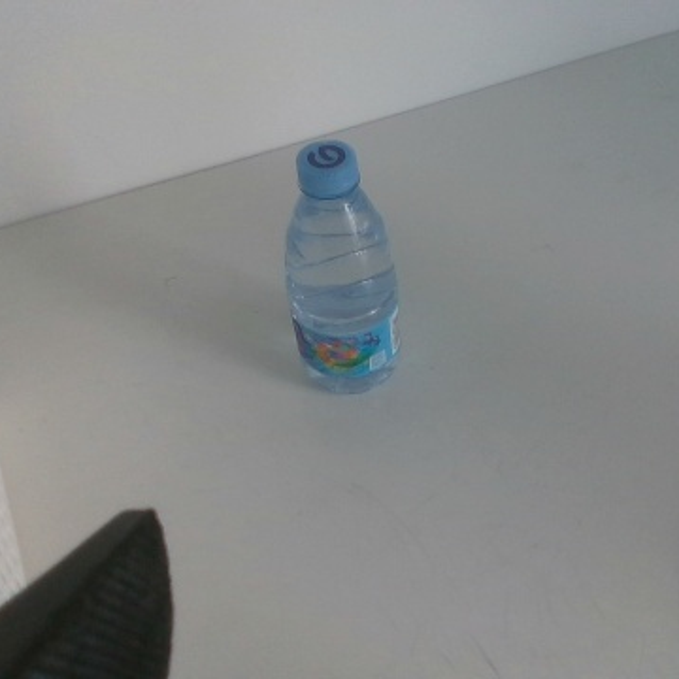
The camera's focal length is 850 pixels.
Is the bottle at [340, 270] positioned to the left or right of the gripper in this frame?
Left

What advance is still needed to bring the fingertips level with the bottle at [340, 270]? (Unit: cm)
Approximately 34.1 cm

